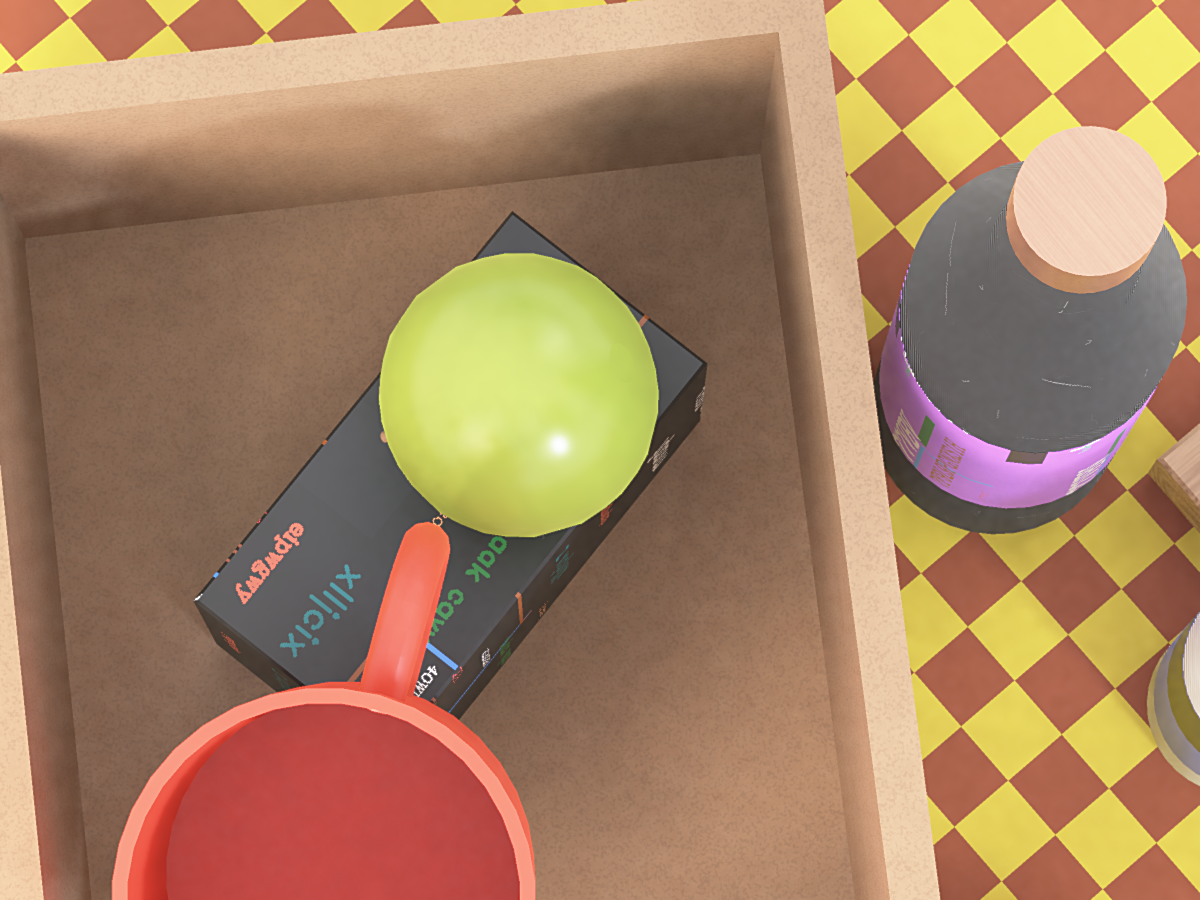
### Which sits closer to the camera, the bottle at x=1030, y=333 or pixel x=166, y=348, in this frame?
The bottle at x=1030, y=333.

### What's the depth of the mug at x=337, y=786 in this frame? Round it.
112 cm.

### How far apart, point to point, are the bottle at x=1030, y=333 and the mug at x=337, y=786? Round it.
19 cm.

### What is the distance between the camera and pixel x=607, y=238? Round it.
122 cm.

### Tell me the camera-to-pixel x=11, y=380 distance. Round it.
114 cm.

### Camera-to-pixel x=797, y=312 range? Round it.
115 cm.

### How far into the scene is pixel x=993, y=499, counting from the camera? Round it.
116 cm.

